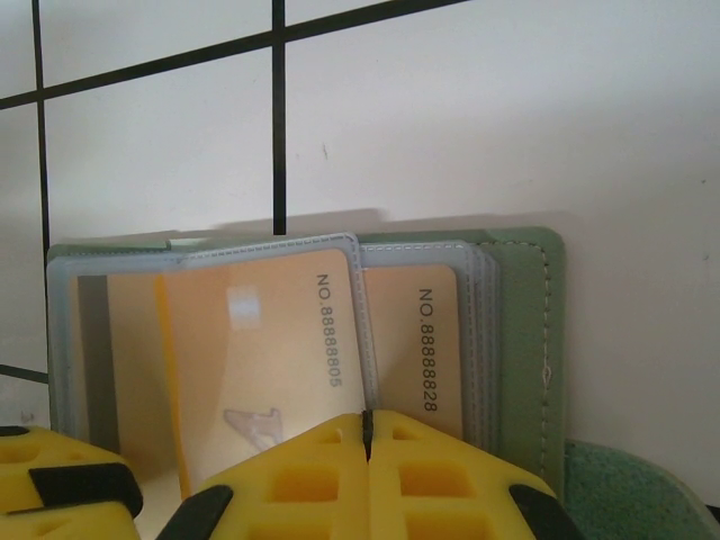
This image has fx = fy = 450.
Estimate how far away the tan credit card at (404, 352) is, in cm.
9.1
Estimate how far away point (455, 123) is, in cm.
9.3
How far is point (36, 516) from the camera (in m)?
0.089
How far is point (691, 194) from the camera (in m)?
0.076
